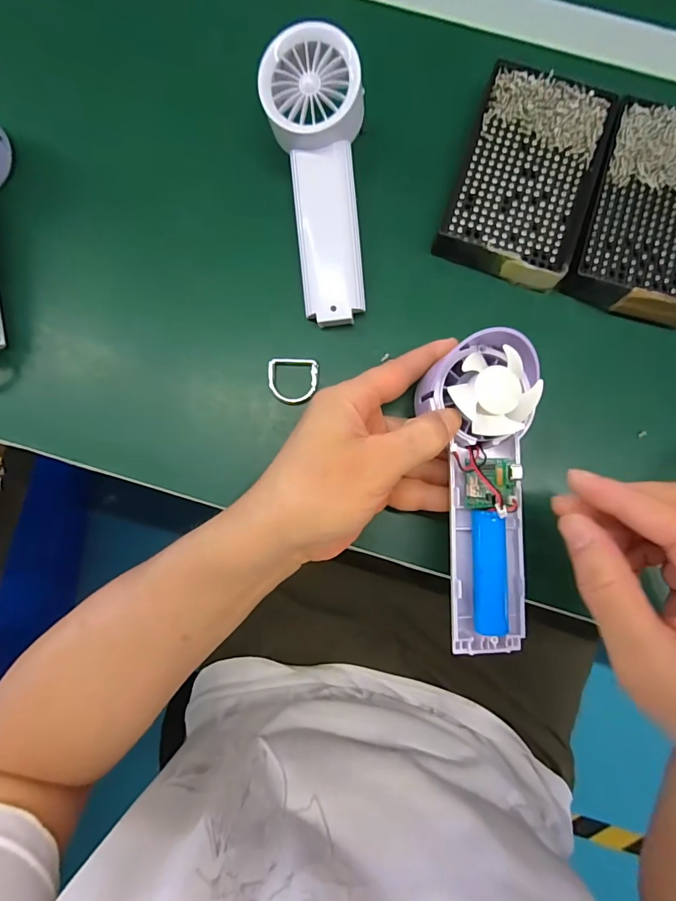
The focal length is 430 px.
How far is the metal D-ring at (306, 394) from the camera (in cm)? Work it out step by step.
Edges: (267, 381), (319, 381)
Actual span ~ 3.5 cm
Span in pixels = 319 - 267 = 52 px
Depth = focal length * actual span / span in pixels = 430 * 3.5 / 52 = 28.9 cm
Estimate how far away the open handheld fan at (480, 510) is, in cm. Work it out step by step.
Edges: (478, 331), (478, 655)
Actual span ~ 17.9 cm
Span in pixels = 655 - 331 = 324 px
Depth = focal length * actual span / span in pixels = 430 * 17.9 / 324 = 23.8 cm
